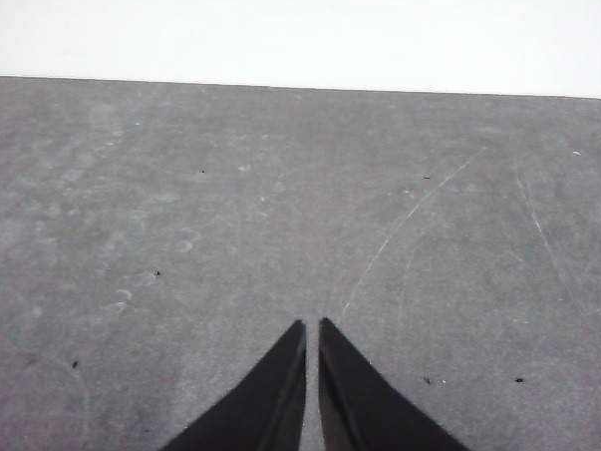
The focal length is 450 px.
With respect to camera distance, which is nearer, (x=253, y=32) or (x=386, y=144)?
(x=386, y=144)

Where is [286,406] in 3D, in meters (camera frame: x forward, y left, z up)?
(0.085, 0.003, -0.034)

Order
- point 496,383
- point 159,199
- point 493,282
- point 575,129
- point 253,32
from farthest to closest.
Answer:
point 253,32 > point 575,129 > point 159,199 > point 493,282 > point 496,383

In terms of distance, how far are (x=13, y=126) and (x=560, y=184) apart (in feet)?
2.00

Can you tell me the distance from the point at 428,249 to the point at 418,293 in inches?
2.20

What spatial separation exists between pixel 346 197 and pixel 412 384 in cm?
20.8

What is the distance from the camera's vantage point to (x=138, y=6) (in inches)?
24.80

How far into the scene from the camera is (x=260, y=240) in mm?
357

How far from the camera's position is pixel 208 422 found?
0.07 m

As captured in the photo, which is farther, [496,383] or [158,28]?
[158,28]

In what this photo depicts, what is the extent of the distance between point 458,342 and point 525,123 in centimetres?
43.9

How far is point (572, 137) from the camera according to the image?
564mm

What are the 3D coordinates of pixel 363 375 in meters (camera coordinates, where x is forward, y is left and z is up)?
(0.089, -0.012, -0.030)

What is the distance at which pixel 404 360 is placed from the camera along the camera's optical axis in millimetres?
262

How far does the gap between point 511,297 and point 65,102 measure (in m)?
0.58

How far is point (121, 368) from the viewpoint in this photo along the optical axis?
0.25 metres

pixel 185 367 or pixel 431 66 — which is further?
pixel 431 66

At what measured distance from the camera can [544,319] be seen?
294 millimetres

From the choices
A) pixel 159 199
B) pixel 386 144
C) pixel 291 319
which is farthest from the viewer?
pixel 386 144

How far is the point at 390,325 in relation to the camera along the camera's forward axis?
0.28 m

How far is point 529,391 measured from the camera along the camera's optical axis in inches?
9.73

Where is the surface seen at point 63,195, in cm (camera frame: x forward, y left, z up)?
(40.6, 21.1, 2.7)

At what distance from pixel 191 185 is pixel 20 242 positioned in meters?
0.15
